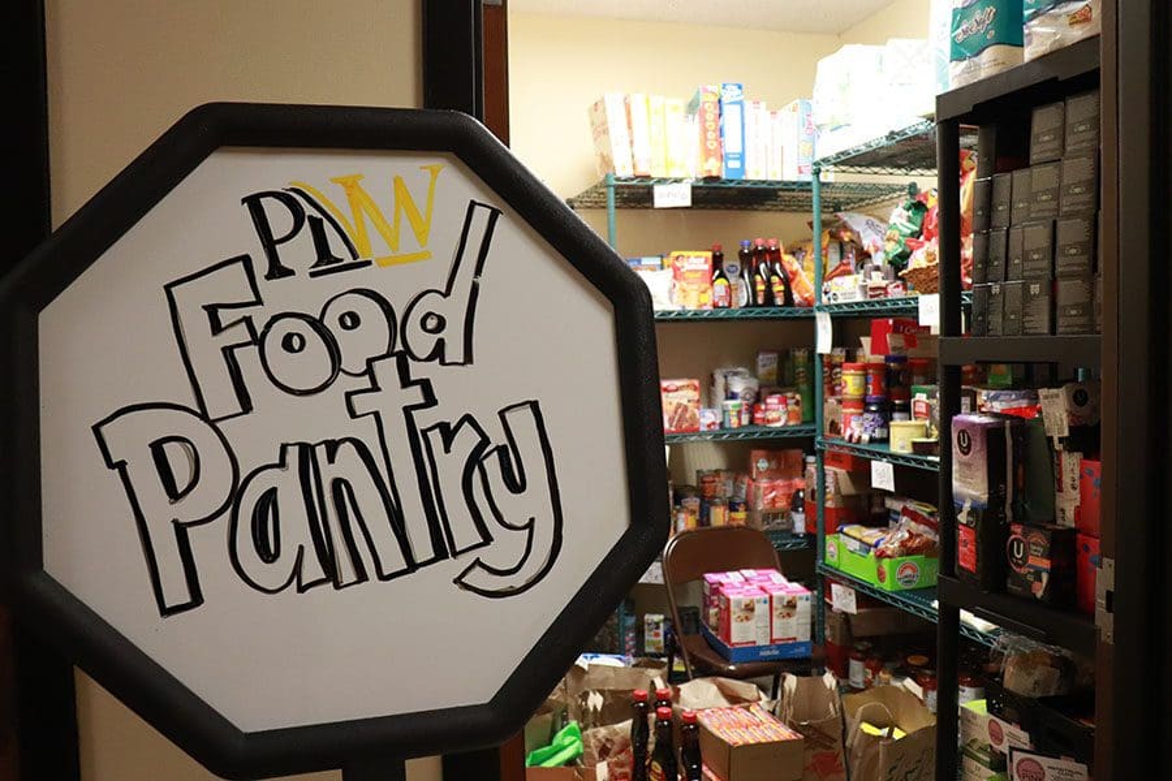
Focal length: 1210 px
the black cardboard box at (1042, 562) measured width (centimeters):
12
foreground pick, the red box on shelf at (1085, 572) vs the green box on shelf at (883, 568):
red box on shelf
